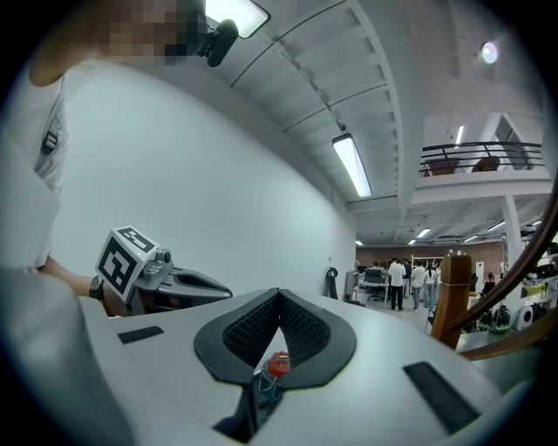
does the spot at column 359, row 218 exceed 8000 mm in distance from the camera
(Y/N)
N.
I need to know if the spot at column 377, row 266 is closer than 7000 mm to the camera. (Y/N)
Y.
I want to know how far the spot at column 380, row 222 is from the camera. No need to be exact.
About 3592 mm.
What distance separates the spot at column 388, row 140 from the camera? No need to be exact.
1135 mm or so.
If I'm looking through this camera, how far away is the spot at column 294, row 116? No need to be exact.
Maybe 1137 mm.
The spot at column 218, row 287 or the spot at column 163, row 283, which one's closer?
The spot at column 163, row 283.
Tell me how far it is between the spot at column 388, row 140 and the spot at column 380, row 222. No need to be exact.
Just about 3254 mm.
